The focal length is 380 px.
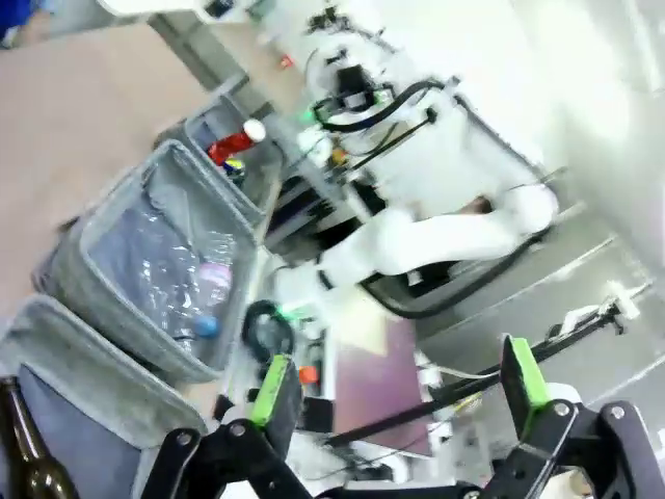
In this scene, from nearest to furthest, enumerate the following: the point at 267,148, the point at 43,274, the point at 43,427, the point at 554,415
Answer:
1. the point at 554,415
2. the point at 43,427
3. the point at 43,274
4. the point at 267,148

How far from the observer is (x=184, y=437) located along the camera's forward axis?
0.091 m

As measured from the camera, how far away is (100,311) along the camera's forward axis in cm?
30.3

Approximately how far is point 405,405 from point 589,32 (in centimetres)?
271.9

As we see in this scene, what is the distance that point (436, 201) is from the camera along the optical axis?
3.410 metres

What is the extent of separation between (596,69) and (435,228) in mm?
2487

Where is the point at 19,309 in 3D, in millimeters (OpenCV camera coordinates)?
(-246, 42, 220)

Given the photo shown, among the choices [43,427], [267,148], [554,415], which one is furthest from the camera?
[267,148]

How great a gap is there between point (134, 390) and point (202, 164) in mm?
339

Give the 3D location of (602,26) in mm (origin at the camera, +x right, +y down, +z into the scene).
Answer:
(1820, -1545, 1719)

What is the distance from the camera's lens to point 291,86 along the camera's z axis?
1943mm

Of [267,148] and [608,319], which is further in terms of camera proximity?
[267,148]

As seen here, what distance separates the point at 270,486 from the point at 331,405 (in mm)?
612

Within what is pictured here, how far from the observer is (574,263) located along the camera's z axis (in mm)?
2755

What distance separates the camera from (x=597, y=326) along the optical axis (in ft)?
1.607

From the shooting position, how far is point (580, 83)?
233.6 cm

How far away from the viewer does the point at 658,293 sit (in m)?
2.152

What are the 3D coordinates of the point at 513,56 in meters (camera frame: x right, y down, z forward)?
(1.512, -1.658, 2.589)

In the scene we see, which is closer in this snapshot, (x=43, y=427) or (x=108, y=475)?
(x=43, y=427)

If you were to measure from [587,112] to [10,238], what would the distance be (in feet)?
11.385

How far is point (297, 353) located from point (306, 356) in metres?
0.036

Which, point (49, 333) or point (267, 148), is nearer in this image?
point (49, 333)

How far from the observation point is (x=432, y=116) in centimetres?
203.6
